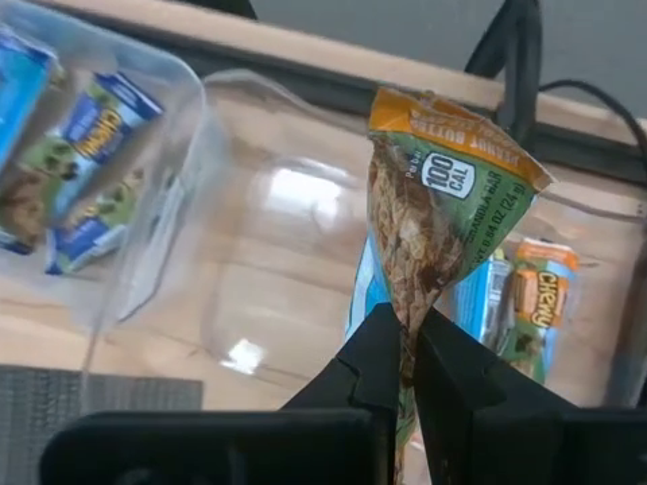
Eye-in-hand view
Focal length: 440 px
[request] I'd like the distance from the camera to the surface at [339, 333]. Give it in mm. Roughly is fine. Just the number.
[reply] 292
[request] Please compare the surface at [0, 117] and the orange-and-green wrapped granola bar @ [444, 214] and say which is nearer to the camera.
[reply] orange-and-green wrapped granola bar @ [444, 214]
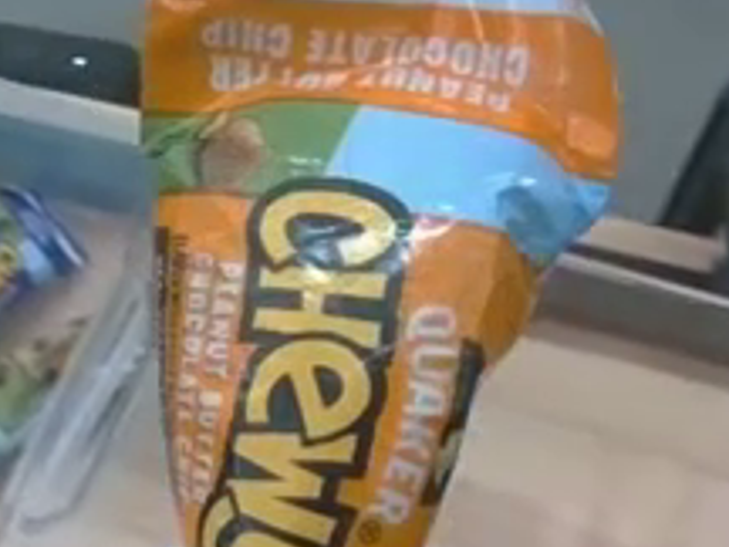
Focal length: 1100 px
[request] I'd like the distance from the camera to the orange bar @ [345, 373]. Give it in mm. Roughly is fine. Just the number.
[reply] 88
[request] Please compare the surface at [551, 460] and the surface at [339, 508] and say which is nearer to the camera.
[reply] surface at [339, 508]
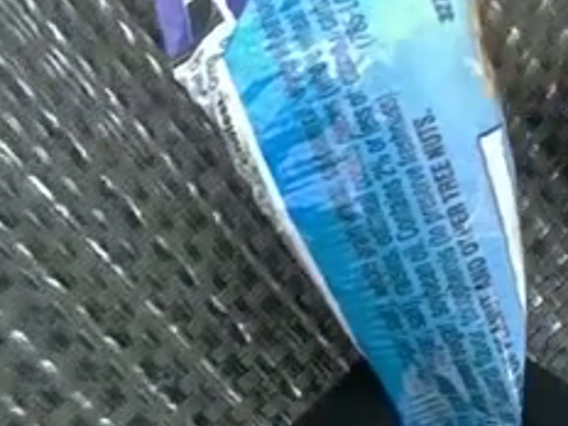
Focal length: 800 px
[request] I'd like the distance from the camera to the blue granola bar @ [370, 172]. Give it in mm. Roughly is fine. Just the number.
[reply] 78
[request] Please compare the surface at [91, 417] and the surface at [363, 37] and say which is nearer to the camera.
[reply] surface at [363, 37]
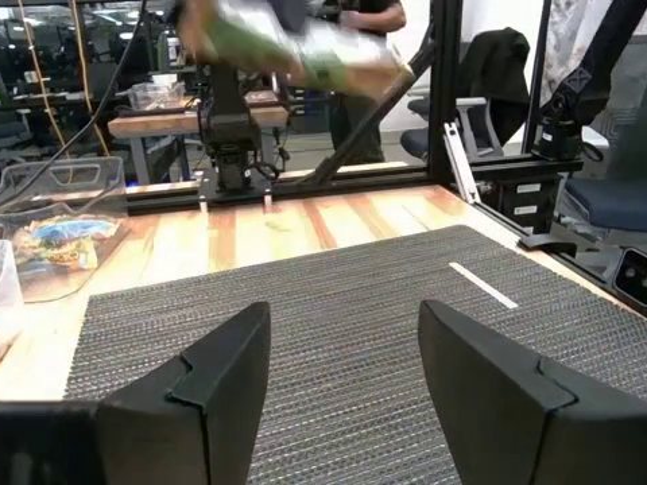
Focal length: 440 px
[request] I'd like the distance from the camera to the bar @ [318, 47]. Give it in mm. Roughly is fine. Just the number.
[reply] 236
[request] Please compare the surface at [217, 388] and the surface at [542, 237] and say which is nearer to the camera.
[reply] surface at [217, 388]
